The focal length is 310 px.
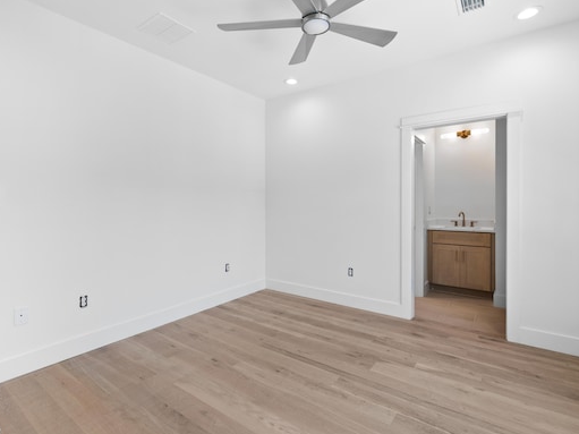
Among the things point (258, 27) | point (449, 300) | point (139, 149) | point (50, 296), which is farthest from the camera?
point (449, 300)

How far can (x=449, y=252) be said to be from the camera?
446 cm

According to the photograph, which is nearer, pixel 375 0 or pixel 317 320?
pixel 375 0

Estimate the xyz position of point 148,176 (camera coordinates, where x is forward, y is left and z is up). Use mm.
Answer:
(3076, 1435, 418)

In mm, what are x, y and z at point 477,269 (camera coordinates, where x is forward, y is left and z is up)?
(4245, -2560, -707)

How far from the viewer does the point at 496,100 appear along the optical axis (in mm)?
2894

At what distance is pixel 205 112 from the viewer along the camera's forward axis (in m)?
3.65

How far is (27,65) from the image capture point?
89.0 inches

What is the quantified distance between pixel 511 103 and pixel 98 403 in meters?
4.03

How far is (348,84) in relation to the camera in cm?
378

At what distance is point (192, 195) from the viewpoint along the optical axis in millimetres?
3508

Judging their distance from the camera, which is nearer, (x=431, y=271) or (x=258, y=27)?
(x=258, y=27)

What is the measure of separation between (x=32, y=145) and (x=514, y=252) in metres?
4.16

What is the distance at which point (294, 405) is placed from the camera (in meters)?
1.95

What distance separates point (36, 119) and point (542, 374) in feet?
14.1

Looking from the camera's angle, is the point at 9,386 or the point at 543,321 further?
the point at 543,321

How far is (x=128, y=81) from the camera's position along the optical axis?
289 centimetres

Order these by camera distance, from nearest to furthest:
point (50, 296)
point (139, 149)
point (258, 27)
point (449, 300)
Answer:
point (258, 27) → point (50, 296) → point (139, 149) → point (449, 300)

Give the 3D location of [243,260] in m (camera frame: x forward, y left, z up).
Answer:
(4.22, 0.65, -0.59)

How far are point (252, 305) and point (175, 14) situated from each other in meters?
3.12

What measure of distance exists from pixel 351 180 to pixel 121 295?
2799mm

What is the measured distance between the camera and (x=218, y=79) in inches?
148

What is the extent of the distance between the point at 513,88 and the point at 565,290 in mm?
1824
